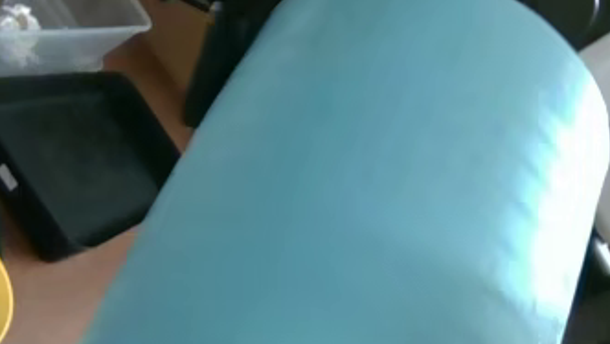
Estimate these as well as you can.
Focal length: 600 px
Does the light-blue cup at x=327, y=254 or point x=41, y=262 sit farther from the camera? Point x=41, y=262
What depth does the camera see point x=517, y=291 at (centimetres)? 8cm
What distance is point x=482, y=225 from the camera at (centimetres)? 8cm
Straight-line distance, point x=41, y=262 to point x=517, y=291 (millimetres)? 563mm
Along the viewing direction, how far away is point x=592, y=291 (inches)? 15in
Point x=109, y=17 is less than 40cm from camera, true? No
